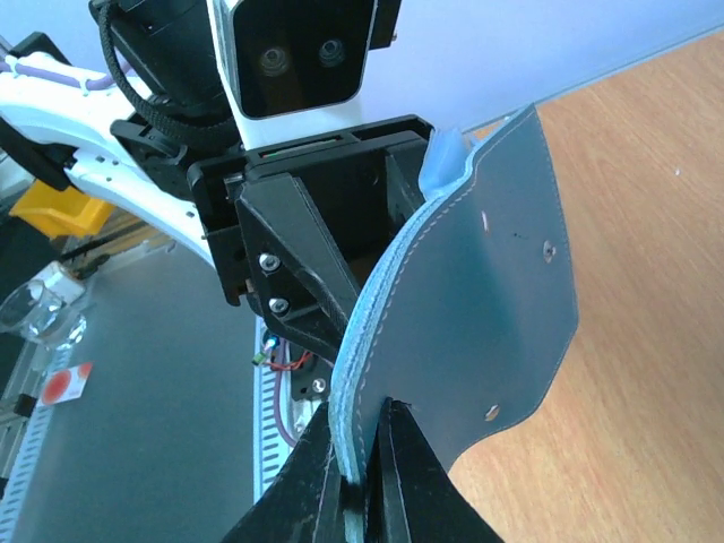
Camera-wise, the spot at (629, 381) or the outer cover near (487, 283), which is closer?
Looks like the outer cover near (487, 283).
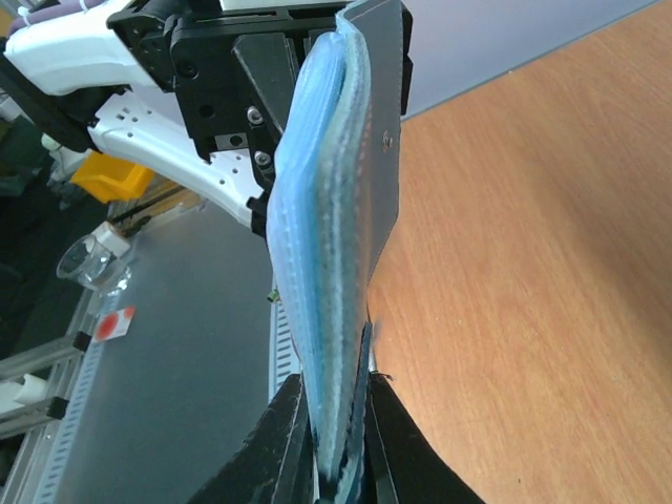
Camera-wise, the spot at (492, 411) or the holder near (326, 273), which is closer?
Looks like the holder near (326, 273).
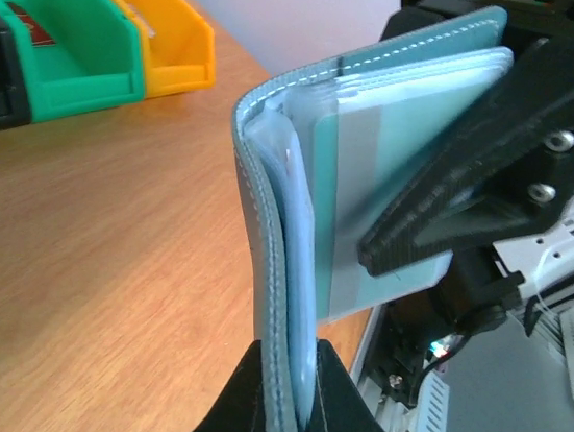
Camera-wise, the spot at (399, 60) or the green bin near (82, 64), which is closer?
Looks like the spot at (399, 60).
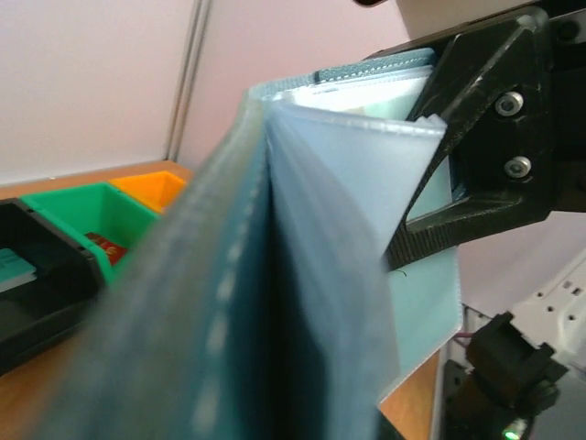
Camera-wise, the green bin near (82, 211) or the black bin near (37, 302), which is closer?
Looks like the black bin.
